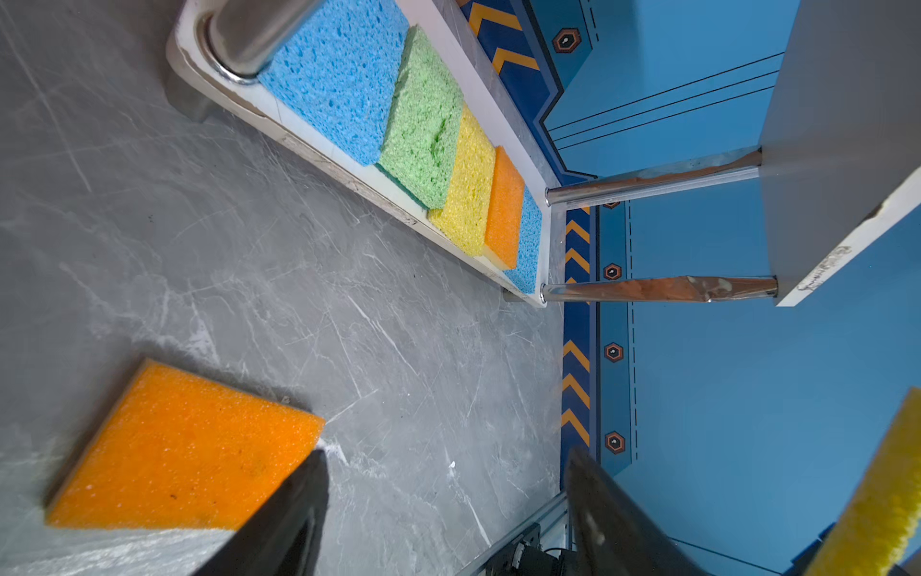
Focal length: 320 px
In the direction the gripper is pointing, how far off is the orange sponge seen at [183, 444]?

I'd say 6.0 cm.

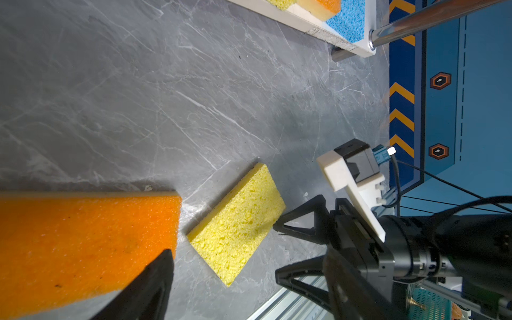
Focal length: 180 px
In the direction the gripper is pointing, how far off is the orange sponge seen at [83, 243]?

I'd say 2.7 cm.

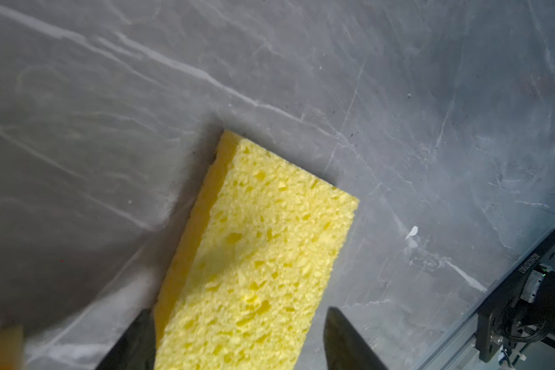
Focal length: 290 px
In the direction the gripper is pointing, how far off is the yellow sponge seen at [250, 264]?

I'd say 2.6 cm.

